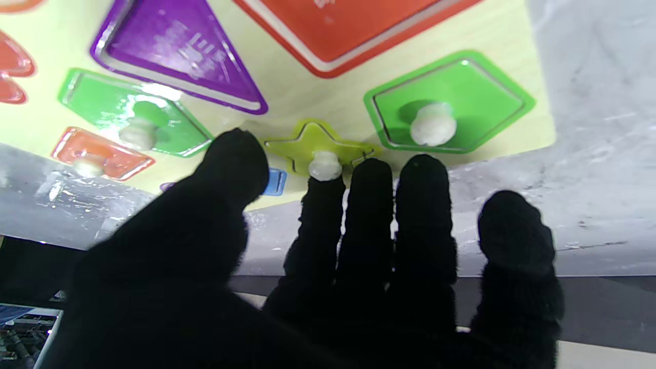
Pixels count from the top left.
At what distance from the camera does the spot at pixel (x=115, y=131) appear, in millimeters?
That's 125 mm.
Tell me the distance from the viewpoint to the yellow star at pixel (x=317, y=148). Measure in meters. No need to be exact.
Approximately 0.12 m.
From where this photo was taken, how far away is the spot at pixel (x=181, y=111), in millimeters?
107 mm or so.
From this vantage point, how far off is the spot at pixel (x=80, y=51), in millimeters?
Approximately 85 mm.
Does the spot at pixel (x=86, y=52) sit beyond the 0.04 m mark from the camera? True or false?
True.
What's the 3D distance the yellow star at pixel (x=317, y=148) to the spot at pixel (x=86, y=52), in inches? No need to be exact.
They're about 3 in apart.
